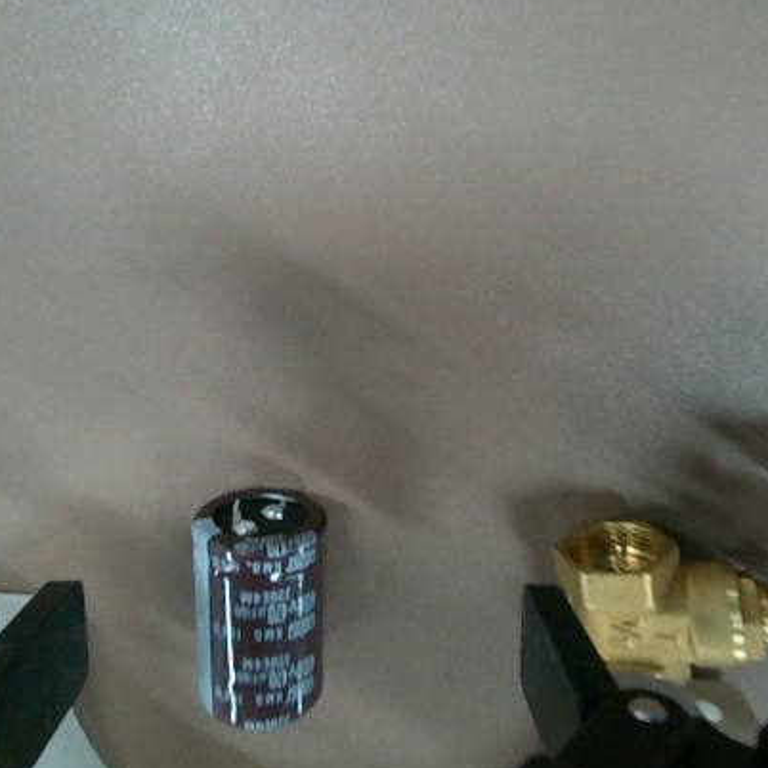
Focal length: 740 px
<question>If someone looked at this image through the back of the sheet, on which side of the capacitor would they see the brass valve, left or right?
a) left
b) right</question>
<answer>a</answer>
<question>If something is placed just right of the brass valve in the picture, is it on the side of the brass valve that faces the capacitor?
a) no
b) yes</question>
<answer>a</answer>
